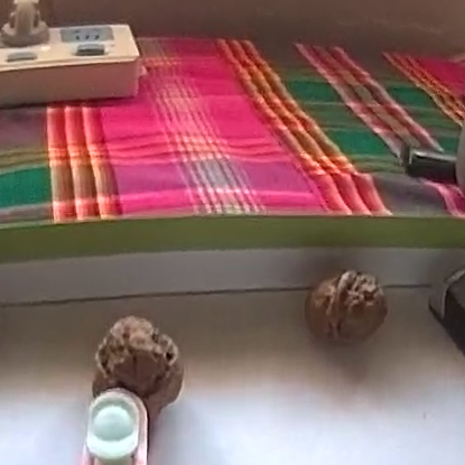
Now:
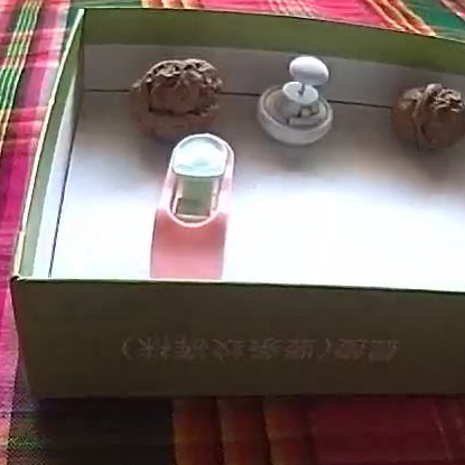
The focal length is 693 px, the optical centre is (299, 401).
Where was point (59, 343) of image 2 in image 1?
out of view
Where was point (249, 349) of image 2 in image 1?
out of view
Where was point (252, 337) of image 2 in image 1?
out of view
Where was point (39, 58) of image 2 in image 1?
out of view
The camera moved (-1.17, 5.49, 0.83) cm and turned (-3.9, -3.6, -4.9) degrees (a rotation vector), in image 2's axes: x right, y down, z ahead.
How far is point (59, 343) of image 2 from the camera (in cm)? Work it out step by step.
Same point in image 1: out of view, so can't triangulate
Depth by eye ≈ 13.1 cm
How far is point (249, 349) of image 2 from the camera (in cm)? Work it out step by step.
Same point in image 1: out of view, so can't triangulate
Depth by eye ≈ 14.2 cm
